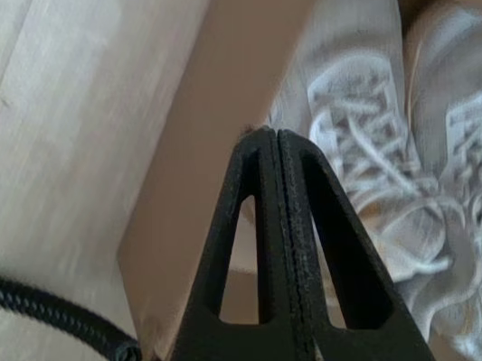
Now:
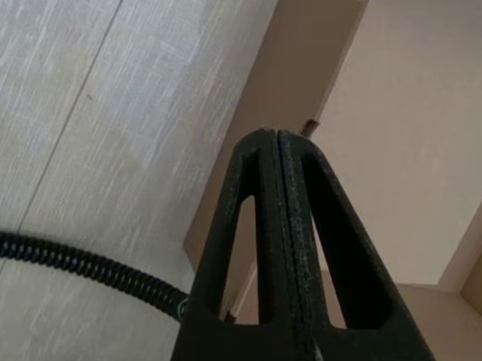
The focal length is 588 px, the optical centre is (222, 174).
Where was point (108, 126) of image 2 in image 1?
[32, 136]
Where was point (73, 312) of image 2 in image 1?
[9, 340]
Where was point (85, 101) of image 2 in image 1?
[0, 108]
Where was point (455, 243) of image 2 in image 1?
hidden
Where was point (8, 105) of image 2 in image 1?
out of view
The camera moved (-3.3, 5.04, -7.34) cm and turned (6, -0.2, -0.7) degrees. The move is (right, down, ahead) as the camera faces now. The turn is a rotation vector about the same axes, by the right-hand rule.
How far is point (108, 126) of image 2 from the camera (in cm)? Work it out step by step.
Match in image 1: (32, 136)
Lens distortion: small
Corrected for the turn = (32, 136) rotated by (-6, 0.2, 0.7) degrees = (35, 195)
Disparity in x = 35 - 108 = -73 px
Pixels from centre = 35 - 222 = -187 px
Depth = (focal length * move right - pixels from centre * move ahead) / disparity = (588 * (-3.3) - (-187) * (-7.34)) / (-73) = (-1940.4 - 1372.58) / (-73) = -3312.98 / (-73) = 45.4 cm
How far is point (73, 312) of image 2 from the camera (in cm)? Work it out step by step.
Match in image 1: (9, 340)
Lens distortion: small
Corrected for the turn = (9, 340) rotated by (-6, 0.2, 0.7) degrees = (1, 406)
Disparity in y = 406 - 312 = 94 px
Pixels from centre = 406 - 174 = 232 px
Depth = (focal length * move down - pixels from centre * move ahead) / disparity = (588 * 5.04 - 232 * (-7.34)) / 94 = (2963.52 - (-1702.88)) / 94 = 4666.4 / 94 = 49.6 cm
